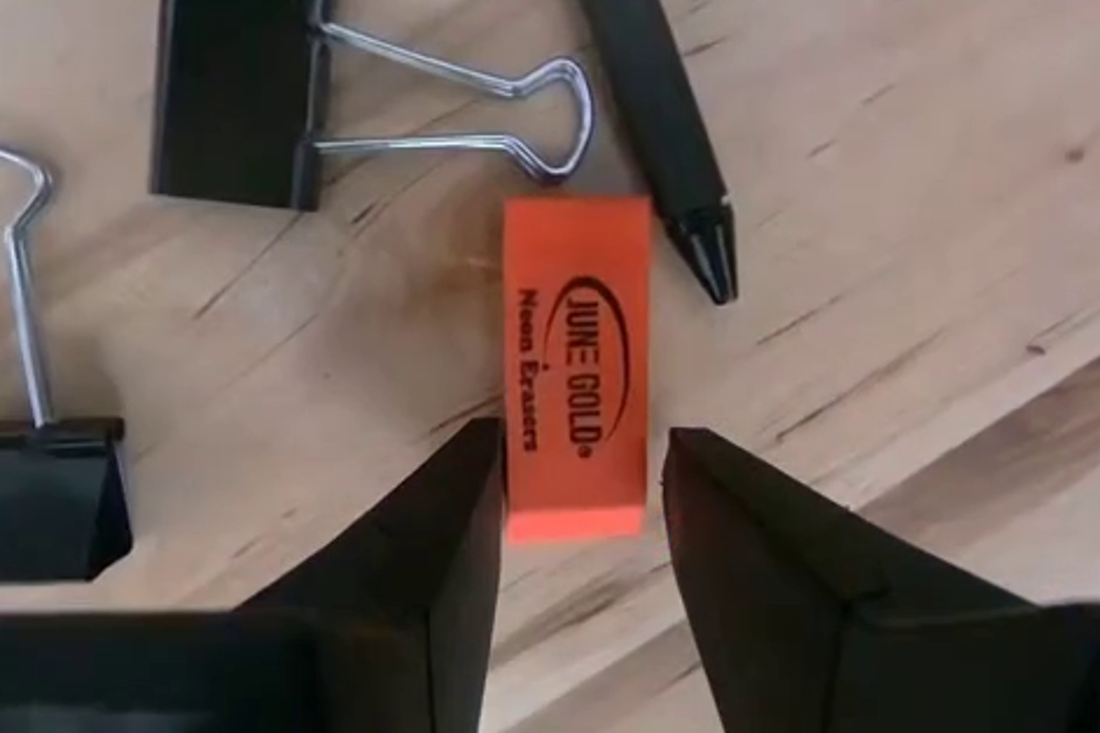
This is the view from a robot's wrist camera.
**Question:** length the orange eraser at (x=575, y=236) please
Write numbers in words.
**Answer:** Four centimetres.

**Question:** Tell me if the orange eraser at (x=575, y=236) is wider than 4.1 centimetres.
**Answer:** No.

